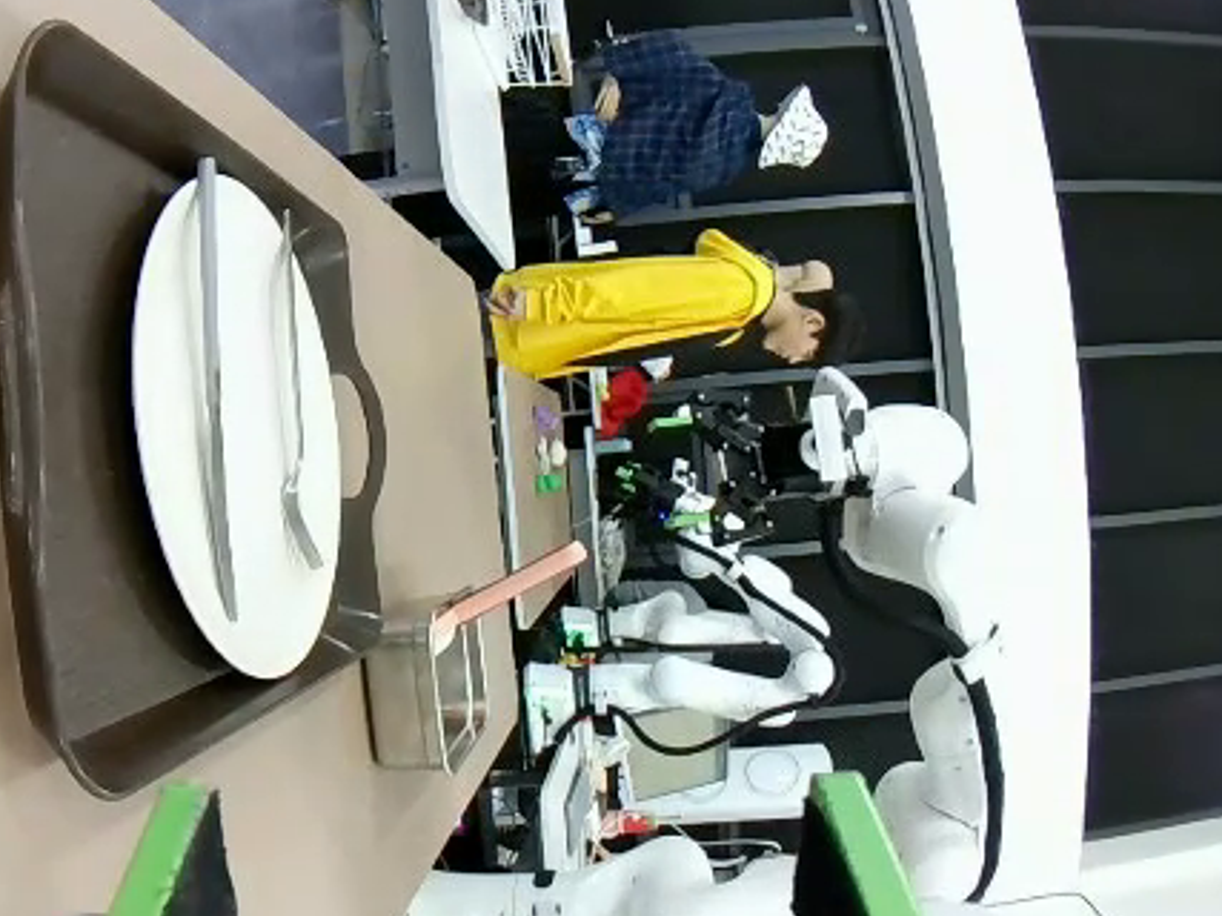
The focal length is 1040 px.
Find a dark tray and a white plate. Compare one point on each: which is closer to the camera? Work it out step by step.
Dark tray: pixel (78, 642), depth ≈ 37.5 cm
White plate: pixel (253, 425), depth ≈ 54.1 cm
Compare the depths: 37.5 < 54.1
Answer: dark tray
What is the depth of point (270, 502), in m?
0.559
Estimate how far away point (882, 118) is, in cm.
456.5
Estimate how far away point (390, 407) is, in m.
0.878
